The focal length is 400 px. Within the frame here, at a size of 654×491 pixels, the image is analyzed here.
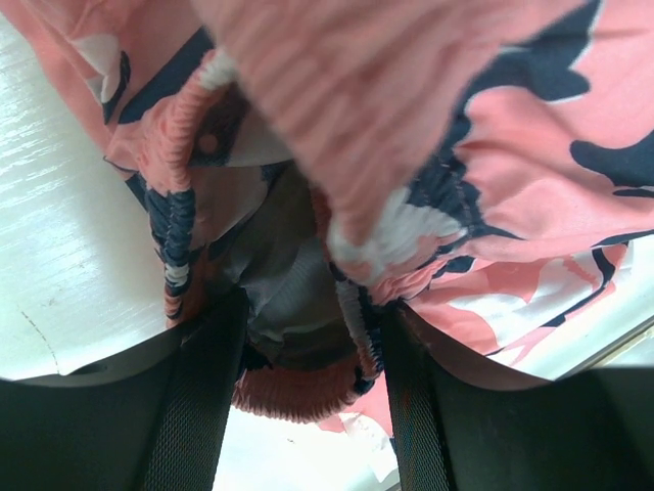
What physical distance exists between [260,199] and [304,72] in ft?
0.150

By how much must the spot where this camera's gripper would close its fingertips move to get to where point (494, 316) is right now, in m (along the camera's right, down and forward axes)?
(0.074, 0.011, 0.014)

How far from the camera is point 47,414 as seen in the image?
4.8cm

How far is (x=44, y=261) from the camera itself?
11.3 cm

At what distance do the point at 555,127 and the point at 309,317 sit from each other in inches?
3.65

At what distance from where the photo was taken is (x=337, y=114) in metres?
0.078

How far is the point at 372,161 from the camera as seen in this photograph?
0.273 ft

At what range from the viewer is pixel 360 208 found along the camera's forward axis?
0.087m

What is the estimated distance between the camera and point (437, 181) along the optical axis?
3.64 inches

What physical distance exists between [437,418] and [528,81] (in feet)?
0.240

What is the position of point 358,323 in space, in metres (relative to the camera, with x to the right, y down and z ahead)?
(0.010, 0.023, 0.123)

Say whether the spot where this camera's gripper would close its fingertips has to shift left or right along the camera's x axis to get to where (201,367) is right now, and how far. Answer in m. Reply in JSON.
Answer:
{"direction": "left", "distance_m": 0.025}

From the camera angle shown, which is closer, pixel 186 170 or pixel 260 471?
pixel 186 170

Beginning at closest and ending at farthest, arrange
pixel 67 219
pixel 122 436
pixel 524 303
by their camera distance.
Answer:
1. pixel 122 436
2. pixel 67 219
3. pixel 524 303

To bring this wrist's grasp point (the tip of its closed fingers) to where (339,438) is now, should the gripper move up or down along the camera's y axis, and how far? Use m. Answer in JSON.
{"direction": "down", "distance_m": 0.102}

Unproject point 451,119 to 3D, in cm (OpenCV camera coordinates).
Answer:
(2.7, -2.8, 8.6)

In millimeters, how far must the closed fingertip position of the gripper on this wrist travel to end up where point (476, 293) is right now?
64

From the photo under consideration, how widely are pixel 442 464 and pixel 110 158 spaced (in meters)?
0.102

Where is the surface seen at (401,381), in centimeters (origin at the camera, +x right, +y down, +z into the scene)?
(2.0, 3.5, 10.6)

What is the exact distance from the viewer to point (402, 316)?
113 millimetres

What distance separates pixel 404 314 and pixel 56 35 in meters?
0.106

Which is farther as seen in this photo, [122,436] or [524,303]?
[524,303]

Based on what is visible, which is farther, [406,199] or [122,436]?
[406,199]

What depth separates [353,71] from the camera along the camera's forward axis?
0.248 feet

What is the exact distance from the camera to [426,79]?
0.080m

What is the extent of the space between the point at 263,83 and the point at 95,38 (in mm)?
41

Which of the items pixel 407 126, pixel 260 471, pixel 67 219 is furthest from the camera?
pixel 260 471
